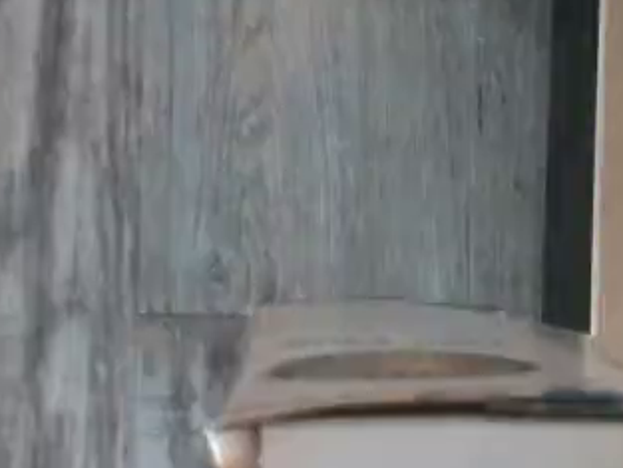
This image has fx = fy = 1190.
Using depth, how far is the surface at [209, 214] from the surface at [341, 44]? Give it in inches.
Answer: 3.4 in
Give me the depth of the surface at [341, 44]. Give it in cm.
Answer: 48.6 cm.
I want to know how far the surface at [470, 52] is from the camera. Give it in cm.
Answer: Close to 48.8 cm.
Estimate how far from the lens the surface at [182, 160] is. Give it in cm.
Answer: Around 48.0 cm.
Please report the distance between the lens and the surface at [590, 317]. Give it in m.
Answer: It's 0.411 m away.
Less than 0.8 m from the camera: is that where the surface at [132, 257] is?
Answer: Yes
